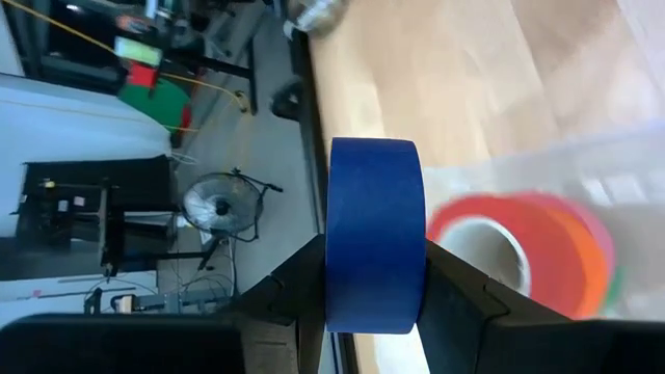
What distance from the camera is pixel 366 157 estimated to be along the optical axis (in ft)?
0.309

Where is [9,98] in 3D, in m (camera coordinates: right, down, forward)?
(-3.368, -0.957, 3.448)

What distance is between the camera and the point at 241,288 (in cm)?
276.1

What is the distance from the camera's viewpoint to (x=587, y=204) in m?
0.194

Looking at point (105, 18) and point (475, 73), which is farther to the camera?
point (105, 18)

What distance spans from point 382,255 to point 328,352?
0.317 m

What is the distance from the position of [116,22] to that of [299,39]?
219.5 cm

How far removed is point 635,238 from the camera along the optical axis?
17.6cm

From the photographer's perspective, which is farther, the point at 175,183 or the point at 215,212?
the point at 175,183

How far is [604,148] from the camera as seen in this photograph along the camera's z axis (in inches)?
7.46

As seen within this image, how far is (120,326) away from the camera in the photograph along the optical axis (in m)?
0.035

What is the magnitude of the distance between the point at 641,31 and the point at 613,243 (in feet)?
0.379

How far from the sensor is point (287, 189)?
2.239 metres

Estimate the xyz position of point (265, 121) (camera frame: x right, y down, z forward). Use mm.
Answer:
(-541, -538, 2600)

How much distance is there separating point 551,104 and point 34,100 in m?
4.811

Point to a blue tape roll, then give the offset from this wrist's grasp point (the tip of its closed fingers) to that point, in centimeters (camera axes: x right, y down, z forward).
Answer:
(374, 234), offset (0.0, -0.8, -2.5)

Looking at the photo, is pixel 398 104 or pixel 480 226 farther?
pixel 398 104

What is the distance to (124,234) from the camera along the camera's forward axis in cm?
281.4

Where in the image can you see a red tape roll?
(520,255)
